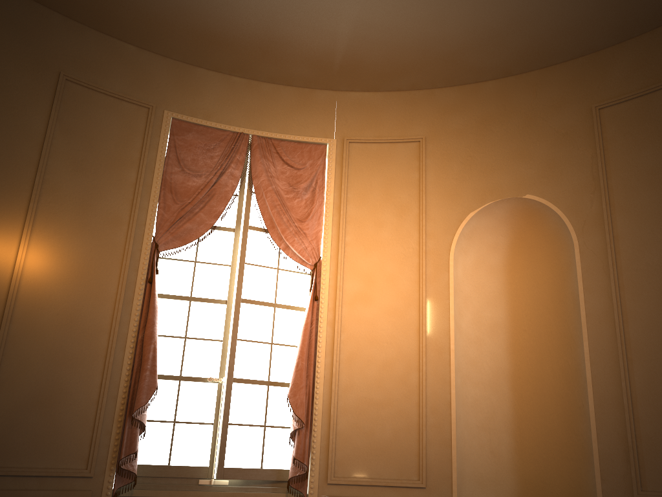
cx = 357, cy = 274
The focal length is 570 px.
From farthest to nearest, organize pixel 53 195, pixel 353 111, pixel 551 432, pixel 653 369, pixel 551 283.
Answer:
pixel 353 111
pixel 551 283
pixel 551 432
pixel 53 195
pixel 653 369

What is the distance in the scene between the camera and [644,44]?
169 inches

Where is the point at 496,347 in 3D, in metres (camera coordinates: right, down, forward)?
(1.11, 0.58, 4.60)

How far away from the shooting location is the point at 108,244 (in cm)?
415

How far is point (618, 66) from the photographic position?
438cm

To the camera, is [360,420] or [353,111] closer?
[360,420]

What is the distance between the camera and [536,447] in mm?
4307

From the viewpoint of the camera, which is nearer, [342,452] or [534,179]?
[342,452]

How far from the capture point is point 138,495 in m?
3.98

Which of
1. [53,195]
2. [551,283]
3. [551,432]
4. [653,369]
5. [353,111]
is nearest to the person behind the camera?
[653,369]

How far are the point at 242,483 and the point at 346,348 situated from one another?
1242 mm

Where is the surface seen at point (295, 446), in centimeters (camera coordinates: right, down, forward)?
(-44, 123, 411)

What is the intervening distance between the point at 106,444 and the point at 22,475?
0.50 metres

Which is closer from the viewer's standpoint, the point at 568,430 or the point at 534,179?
the point at 568,430

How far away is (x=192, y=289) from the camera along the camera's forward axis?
4.55 m

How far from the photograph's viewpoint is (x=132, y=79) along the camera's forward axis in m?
4.57

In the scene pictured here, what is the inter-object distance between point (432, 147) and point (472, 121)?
394 millimetres

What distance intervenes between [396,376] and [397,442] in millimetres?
475

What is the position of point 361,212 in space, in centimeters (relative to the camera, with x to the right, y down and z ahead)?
(3, -52, 474)

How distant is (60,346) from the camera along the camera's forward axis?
3.82m

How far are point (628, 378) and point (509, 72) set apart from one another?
2.65m

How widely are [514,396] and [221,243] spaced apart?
2.65m

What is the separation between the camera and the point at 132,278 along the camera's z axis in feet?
13.7
